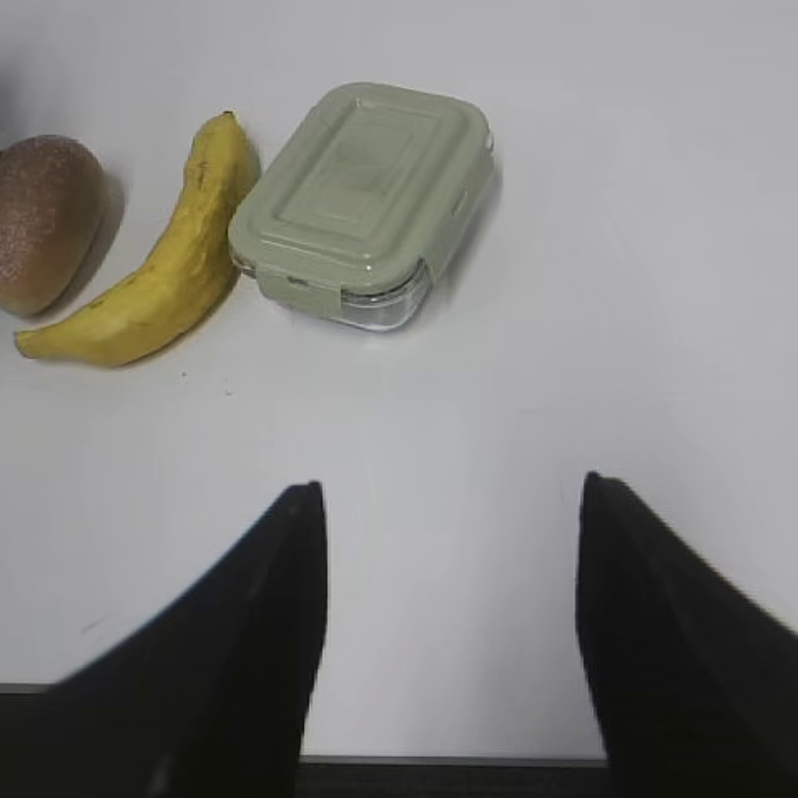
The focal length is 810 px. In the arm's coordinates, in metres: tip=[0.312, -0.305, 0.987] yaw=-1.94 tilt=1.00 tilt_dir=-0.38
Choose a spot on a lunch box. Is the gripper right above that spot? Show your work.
Lunch box: at (368, 201)
Going straight down, the gripper lands at: (433, 764)
Gap right in the image: about -0.030 m
Gap up in the image: about 0.247 m
Image right, in the arm's axes = (cos(yaw), sin(yaw)) = (cos(-1.94), sin(-1.94)) = (-0.361, -0.933)
Image up, in the arm's axes = (-sin(yaw), cos(yaw)) = (0.933, -0.361)
Move = gap right * image right + gap up * image up = -0.030 * (-0.361, -0.933) + 0.247 * (0.933, -0.361) = (0.241, -0.061) m
Target = tip + move = (0.312, -0.305) + (0.241, -0.061) = (0.553, -0.366) m
Length of the move = sqrt(0.241^2 + (-0.061)^2) = 0.249 m
Lined up (within 0.02 m)? 0.249 >= 0.02, so no
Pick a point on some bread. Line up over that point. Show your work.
Bread: at (32, 218)
Going straight down, the gripper lands at: (433, 764)
Gap right in the image: about -0.204 m
Gap up in the image: about 0.255 m
Image right, in the arm's axes = (cos(yaw), sin(yaw)) = (cos(-1.94), sin(-1.94)) = (-0.361, -0.933)
Image up, in the arm's axes = (-sin(yaw), cos(yaw)) = (0.933, -0.361)
Move = gap right * image right + gap up * image up = -0.204 * (-0.361, -0.933) + 0.255 * (0.933, -0.361) = (0.312, 0.098) m
Target = tip + move = (0.312, -0.305) + (0.312, 0.098) = (0.624, -0.207) m
Length of the move = sqrt(0.312^2 + 0.098^2) = 0.327 m
Already lined up (within 0.02 m)? 0.327 >= 0.02, so no
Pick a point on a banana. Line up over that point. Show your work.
Banana: at (165, 250)
Going straight down, the gripper lands at: (433, 764)
Gap right in the image: about -0.136 m
Gap up in the image: about 0.241 m
Image right, in the arm's axes = (cos(yaw), sin(yaw)) = (cos(-1.94), sin(-1.94)) = (-0.361, -0.933)
Image up, in the arm's axes = (-sin(yaw), cos(yaw)) = (0.933, -0.361)
Move = gap right * image right + gap up * image up = -0.136 * (-0.361, -0.933) + 0.241 * (0.933, -0.361) = (0.274, 0.040) m
Target = tip + move = (0.312, -0.305) + (0.274, 0.040) = (0.586, -0.265) m
Length of the move = sqrt(0.274^2 + 0.040^2) = 0.277 m
Already lined up (within 0.02 m)? 0.277 >= 0.02, so no
